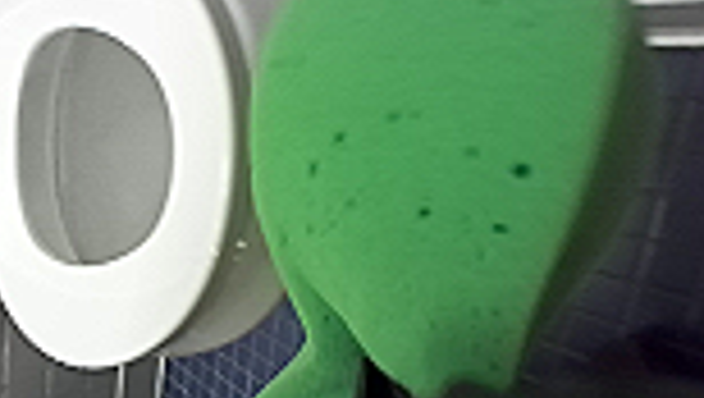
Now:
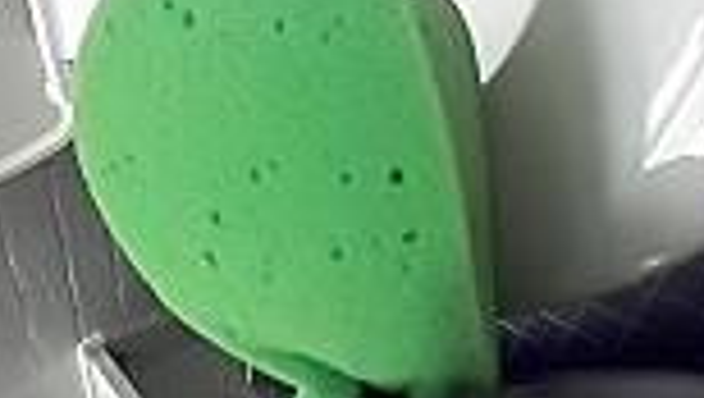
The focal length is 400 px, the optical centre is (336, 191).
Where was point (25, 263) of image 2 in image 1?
out of view
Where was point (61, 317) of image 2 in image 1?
out of view
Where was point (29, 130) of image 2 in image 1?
out of view
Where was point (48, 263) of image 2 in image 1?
out of view
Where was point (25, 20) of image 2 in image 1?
out of view
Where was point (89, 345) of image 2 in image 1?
out of view
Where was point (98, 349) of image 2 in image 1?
out of view
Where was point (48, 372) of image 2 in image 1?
out of view
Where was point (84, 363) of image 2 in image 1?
out of view
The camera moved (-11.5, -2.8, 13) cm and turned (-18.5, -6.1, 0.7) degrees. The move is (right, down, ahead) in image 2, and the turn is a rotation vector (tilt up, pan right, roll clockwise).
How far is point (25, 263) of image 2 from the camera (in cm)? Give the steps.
In image 1: out of view, so can't triangulate
Estimated depth ~ 67.6 cm
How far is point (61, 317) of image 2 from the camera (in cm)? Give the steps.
In image 1: out of view, so can't triangulate
Estimated depth ~ 76.1 cm
